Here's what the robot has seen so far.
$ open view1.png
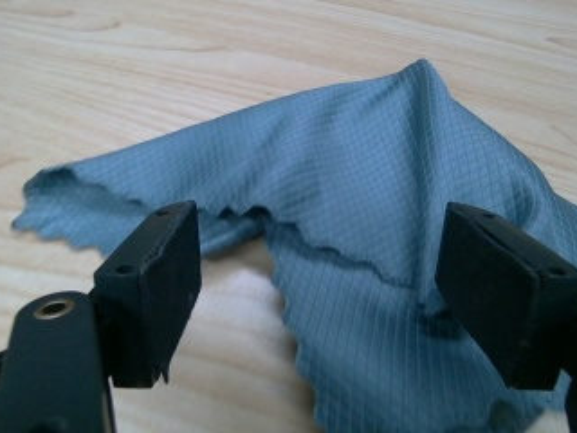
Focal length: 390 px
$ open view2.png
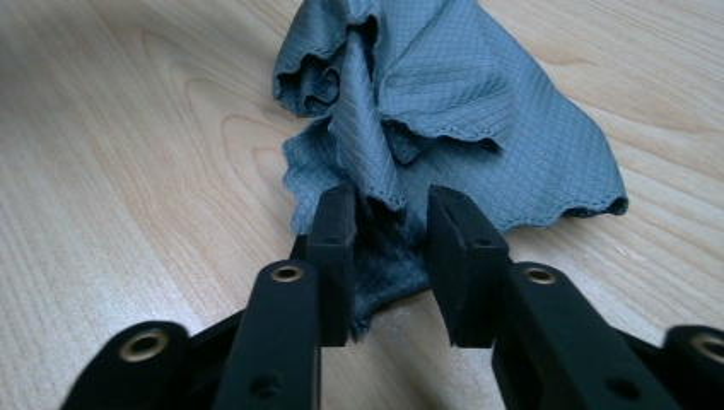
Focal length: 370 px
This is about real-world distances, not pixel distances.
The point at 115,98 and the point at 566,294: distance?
17.2 cm

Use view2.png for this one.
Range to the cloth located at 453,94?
11.3 cm

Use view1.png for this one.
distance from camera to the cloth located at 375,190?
13.9 cm

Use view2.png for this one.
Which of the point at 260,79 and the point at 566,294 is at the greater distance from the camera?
the point at 260,79

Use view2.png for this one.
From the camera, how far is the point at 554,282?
6.3 cm

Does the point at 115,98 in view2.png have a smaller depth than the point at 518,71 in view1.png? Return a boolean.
true

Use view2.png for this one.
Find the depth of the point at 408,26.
12.1 cm

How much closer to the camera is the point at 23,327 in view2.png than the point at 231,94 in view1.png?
8.0 cm

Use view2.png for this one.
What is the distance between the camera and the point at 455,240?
7.1 cm

